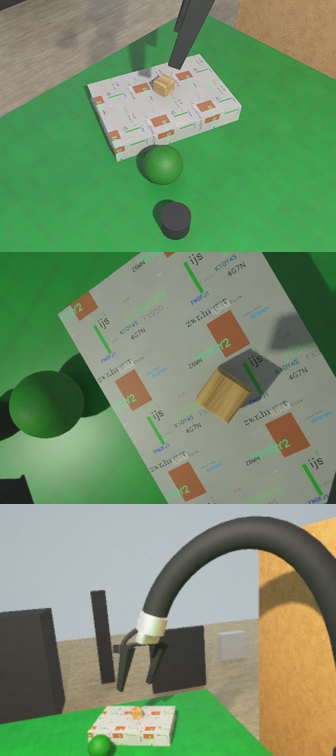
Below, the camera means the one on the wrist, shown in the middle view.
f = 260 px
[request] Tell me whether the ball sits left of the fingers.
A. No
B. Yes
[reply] B.
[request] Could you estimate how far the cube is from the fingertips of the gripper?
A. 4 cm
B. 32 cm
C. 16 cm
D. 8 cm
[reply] D.
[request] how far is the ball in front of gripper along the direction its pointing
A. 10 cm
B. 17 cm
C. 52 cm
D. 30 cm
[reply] A.
